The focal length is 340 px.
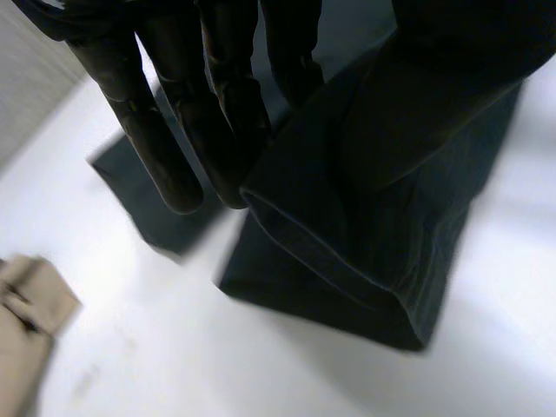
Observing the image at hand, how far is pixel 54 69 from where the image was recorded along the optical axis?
0.67 m

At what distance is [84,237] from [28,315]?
10.0cm

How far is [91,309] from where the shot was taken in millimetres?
316

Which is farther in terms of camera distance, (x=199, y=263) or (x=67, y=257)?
(x=67, y=257)

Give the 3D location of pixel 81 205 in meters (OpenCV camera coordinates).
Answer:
(-0.250, -0.008, 0.428)

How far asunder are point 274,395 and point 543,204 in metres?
0.21

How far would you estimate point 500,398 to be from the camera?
0.17 m

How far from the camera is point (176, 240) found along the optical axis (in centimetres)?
30.7

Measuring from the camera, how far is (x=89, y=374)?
277 millimetres

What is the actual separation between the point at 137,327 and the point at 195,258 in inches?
2.88

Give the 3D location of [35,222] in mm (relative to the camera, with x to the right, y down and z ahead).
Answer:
(-336, 16, 467)

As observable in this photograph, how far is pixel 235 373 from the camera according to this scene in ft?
0.75

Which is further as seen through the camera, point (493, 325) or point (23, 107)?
point (23, 107)

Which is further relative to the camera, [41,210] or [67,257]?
[41,210]

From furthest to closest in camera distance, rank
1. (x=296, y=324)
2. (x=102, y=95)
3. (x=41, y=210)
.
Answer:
(x=102, y=95)
(x=41, y=210)
(x=296, y=324)

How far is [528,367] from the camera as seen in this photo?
0.577ft

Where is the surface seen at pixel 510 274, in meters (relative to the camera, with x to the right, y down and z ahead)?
(0.134, 0.037, 0.196)

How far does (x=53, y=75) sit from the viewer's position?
66.7 cm

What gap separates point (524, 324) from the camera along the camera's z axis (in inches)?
7.23

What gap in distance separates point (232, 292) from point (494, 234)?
181mm

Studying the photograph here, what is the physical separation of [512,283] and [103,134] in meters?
0.53

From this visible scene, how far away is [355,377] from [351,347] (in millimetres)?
17

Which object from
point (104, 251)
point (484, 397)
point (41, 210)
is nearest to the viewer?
point (484, 397)
